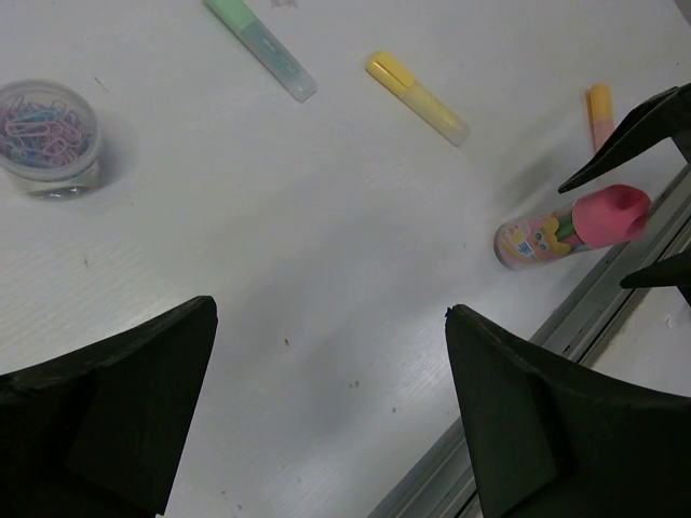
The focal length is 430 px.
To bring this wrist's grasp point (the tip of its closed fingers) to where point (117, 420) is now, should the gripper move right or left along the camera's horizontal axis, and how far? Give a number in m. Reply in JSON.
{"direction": "left", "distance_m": 0.042}

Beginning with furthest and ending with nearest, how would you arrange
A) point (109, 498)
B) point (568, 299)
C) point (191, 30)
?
point (568, 299) > point (191, 30) > point (109, 498)

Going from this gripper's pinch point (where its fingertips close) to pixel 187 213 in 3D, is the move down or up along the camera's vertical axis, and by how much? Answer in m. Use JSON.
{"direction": "up", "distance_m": 0.054}

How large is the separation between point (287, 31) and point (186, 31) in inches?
3.41

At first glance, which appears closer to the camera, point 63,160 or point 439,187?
point 63,160

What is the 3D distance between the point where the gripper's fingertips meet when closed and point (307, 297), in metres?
0.19

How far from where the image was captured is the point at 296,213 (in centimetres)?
34.4

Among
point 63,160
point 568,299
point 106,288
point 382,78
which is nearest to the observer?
point 63,160

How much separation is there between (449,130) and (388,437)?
283 mm

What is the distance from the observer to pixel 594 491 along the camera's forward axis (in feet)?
0.21

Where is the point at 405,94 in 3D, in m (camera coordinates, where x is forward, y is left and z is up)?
(0.395, -0.056, 0.157)

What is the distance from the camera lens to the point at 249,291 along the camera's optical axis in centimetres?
31.9

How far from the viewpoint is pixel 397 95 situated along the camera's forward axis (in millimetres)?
397

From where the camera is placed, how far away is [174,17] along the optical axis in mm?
340

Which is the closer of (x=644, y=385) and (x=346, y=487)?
(x=346, y=487)

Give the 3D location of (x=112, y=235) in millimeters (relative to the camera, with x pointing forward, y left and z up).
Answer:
(294, 162, 19)

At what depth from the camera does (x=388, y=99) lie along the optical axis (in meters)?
0.40

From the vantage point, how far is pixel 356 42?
1.304ft

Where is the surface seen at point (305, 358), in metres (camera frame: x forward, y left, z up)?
(0.324, 0.031, -0.073)

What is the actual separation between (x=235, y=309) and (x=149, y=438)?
0.701 ft

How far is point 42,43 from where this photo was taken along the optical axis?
0.992ft

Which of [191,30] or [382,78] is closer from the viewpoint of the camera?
[191,30]

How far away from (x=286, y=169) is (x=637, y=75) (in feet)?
1.62

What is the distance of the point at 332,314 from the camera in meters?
0.34

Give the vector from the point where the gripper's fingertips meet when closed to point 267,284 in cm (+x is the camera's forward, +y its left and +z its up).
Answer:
(17.6, 5.4, 0.0)

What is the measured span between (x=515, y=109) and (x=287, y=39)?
24.9 centimetres

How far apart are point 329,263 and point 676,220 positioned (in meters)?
0.46
